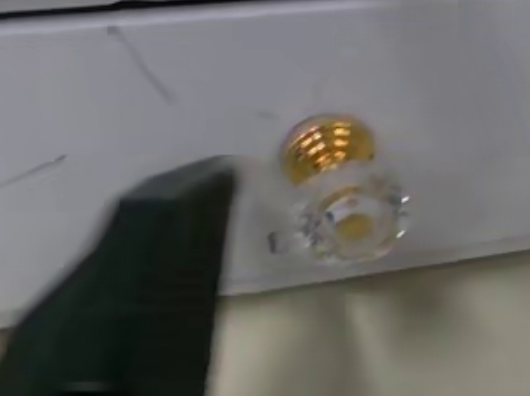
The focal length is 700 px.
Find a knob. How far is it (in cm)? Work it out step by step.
Position in the image: (351, 201)
Endpoints: (296, 196), (397, 180)
Span in the image = sqrt((397 - 296)^2 + (196 - 180)^2) = 102 px
True span ≈ 1.6 cm
Depth = focal length * true span / span in the image = 700 * 1.6 / 102 = 11.0 cm
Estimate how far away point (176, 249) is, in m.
0.071
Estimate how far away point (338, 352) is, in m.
0.121
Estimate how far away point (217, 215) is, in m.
0.082
